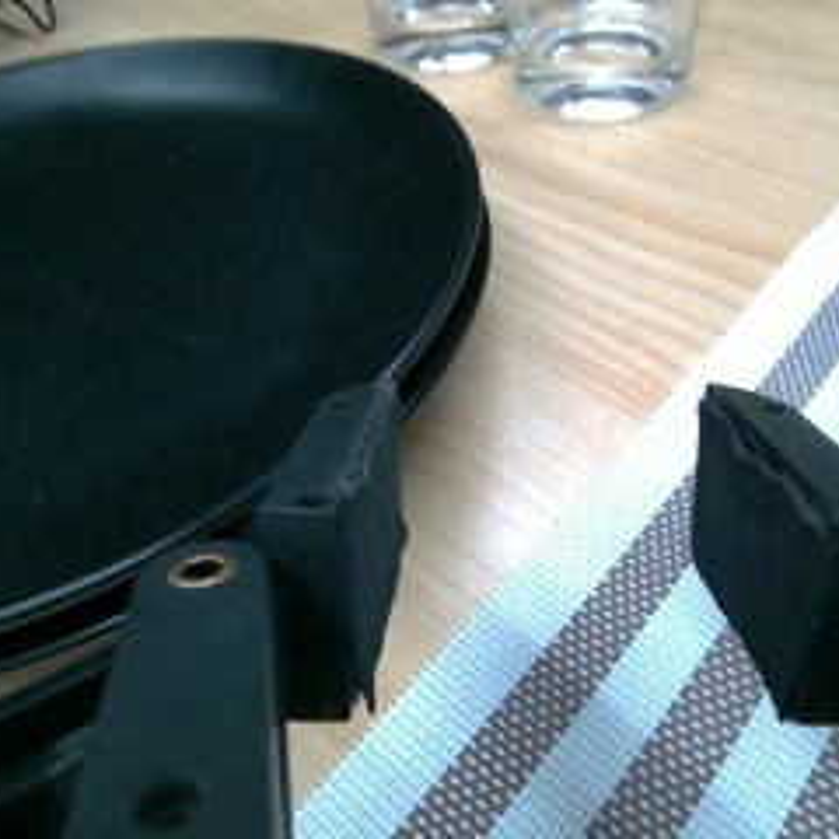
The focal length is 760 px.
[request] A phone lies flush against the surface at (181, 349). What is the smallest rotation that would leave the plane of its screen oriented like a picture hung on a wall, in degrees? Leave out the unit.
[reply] 90
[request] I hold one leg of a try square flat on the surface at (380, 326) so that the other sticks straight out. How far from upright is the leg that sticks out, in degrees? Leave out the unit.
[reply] 37
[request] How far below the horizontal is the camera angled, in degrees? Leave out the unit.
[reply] 47
